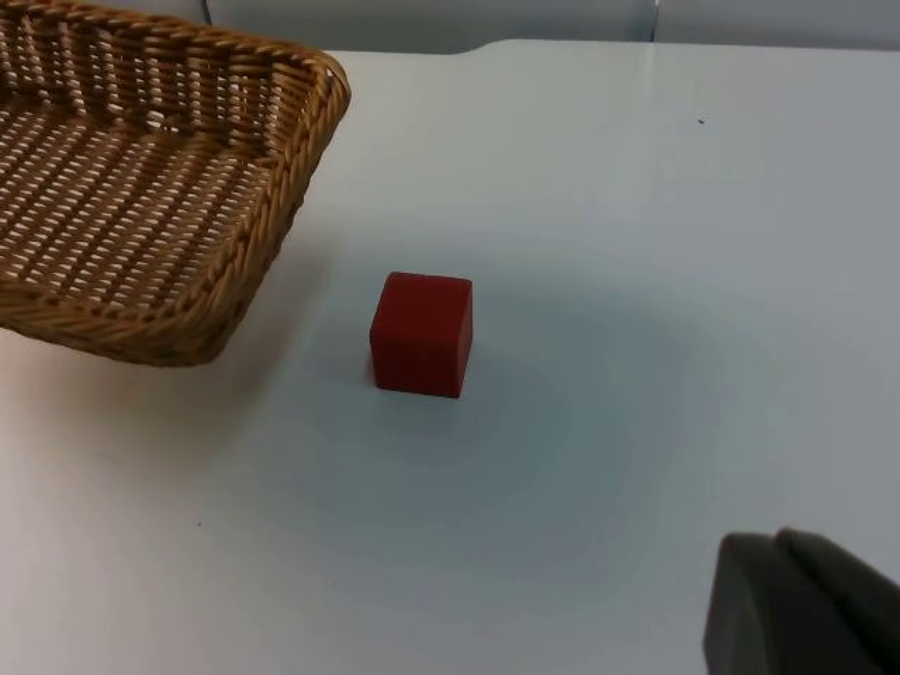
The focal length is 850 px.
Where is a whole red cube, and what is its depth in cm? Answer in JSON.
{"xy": [423, 333], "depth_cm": 46.0}
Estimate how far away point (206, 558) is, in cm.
43.3
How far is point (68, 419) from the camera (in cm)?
49.1
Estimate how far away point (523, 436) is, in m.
0.477
